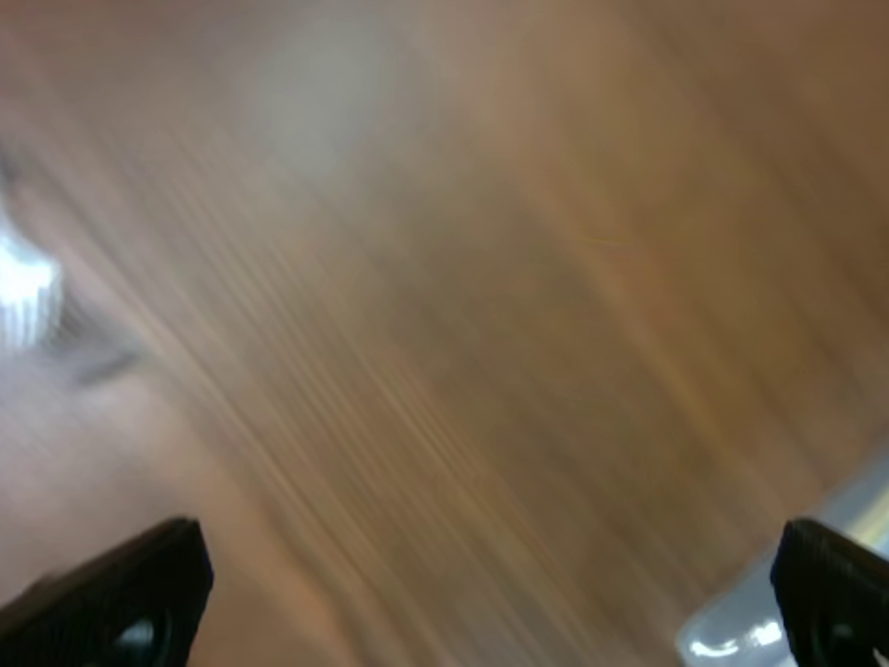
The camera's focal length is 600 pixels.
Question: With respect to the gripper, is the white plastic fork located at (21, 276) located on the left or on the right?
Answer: Left

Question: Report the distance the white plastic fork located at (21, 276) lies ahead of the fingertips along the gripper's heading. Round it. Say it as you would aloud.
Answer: Twenty-three centimetres

